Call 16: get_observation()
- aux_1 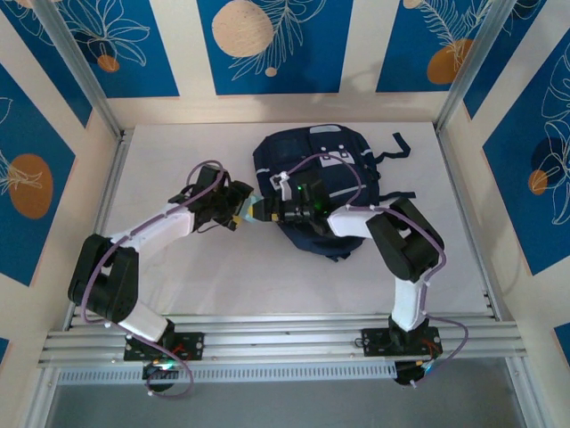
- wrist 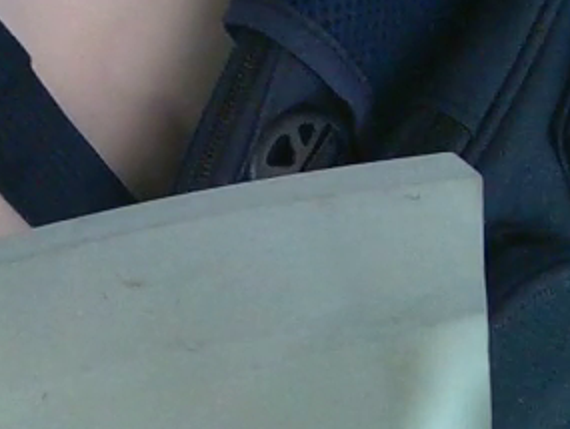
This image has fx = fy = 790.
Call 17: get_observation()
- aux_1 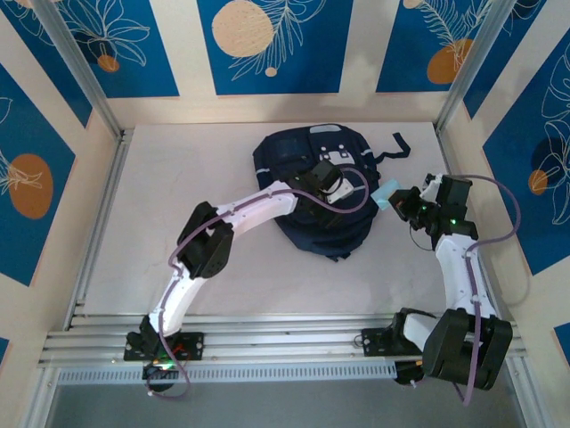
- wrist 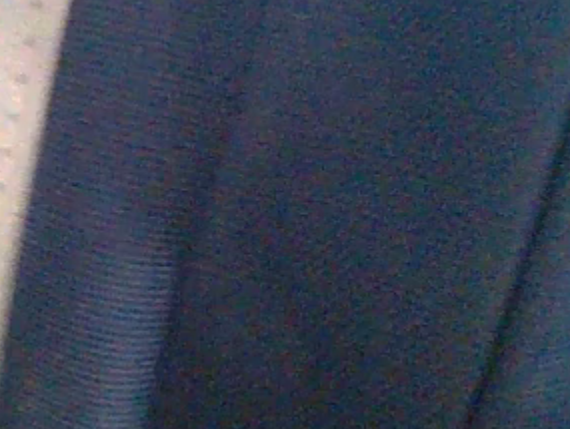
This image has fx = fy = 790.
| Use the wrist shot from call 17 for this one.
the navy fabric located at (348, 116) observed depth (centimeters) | 9 |
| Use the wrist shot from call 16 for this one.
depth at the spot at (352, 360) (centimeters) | 8 |
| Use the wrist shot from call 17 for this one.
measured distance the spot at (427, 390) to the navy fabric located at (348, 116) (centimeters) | 3 |
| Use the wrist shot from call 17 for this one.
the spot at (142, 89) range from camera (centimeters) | 8 |
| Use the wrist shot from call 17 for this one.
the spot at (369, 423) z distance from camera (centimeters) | 9 |
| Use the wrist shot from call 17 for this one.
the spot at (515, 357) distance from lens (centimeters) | 8 |
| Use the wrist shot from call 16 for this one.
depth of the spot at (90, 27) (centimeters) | 18 |
